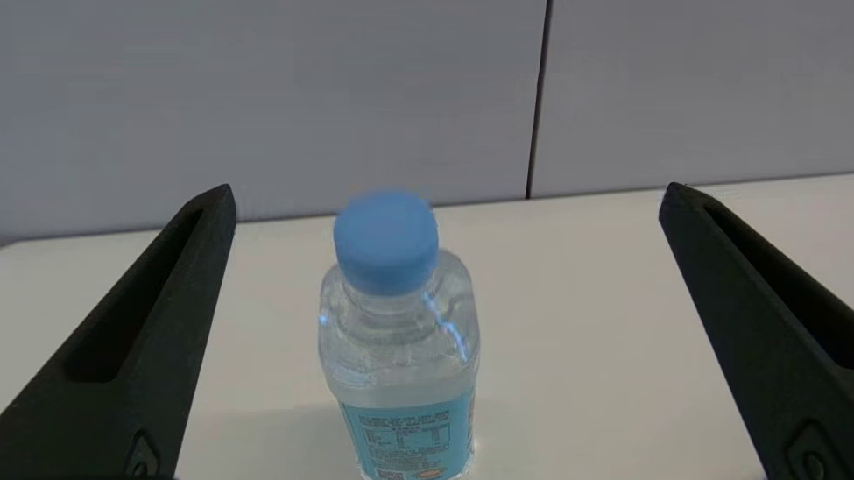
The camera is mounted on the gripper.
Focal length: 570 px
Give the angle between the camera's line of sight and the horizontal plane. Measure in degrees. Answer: 48 degrees.
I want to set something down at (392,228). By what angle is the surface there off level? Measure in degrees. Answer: 2 degrees.
